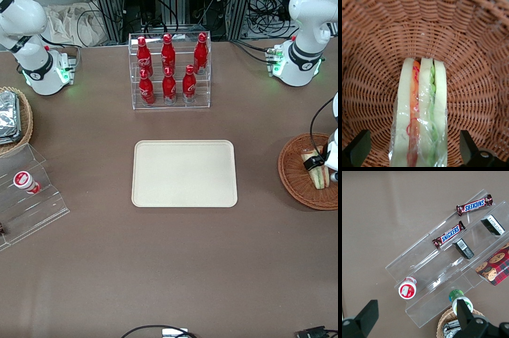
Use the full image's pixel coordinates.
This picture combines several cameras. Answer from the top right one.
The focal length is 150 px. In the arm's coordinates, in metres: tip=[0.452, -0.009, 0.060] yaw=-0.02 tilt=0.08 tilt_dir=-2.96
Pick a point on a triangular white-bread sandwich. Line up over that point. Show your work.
Triangular white-bread sandwich: pixel (420, 121)
Spot straight below the gripper: (416, 132)
Error right in the picture: about 0.008 m
Error up in the picture: about 0.022 m
Picture right, in the arm's axes = (cos(yaw), sin(yaw)) = (cos(-0.02), sin(-0.02)) = (1.000, -0.020)
Picture up, in the arm's axes = (-sin(yaw), cos(yaw)) = (0.020, 1.000)
Move = error right * picture right + error up * picture up = 0.008 * (1.000, -0.020) + 0.022 * (0.020, 1.000) = (0.008, 0.022) m
Goal = tip + move = (0.452, -0.009) + (0.008, 0.022) = (0.460, 0.013) m
Length of the move = sqrt(0.008^2 + 0.022^2) = 0.023 m
Lined up before the move (within 0.02 m)? 0.023 >= 0.02, so no
